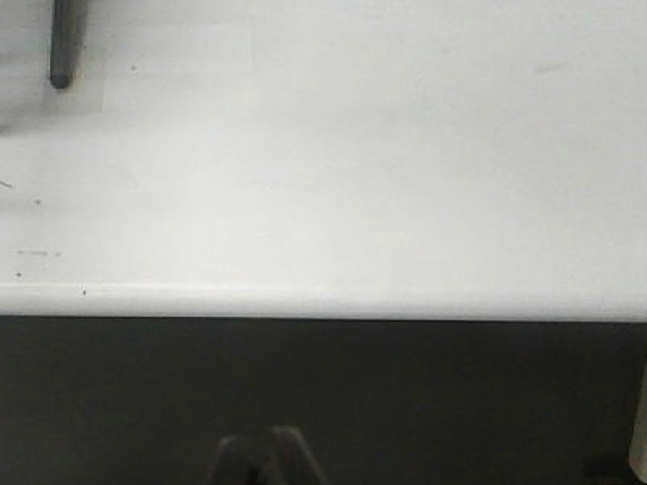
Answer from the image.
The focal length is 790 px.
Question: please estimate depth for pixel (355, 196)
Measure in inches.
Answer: I'd say 15 in.

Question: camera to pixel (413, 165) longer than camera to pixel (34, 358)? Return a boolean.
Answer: false

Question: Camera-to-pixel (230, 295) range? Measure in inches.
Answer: 14 in, roughly.

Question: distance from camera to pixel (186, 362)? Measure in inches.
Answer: The camera is 42 in from pixel (186, 362).

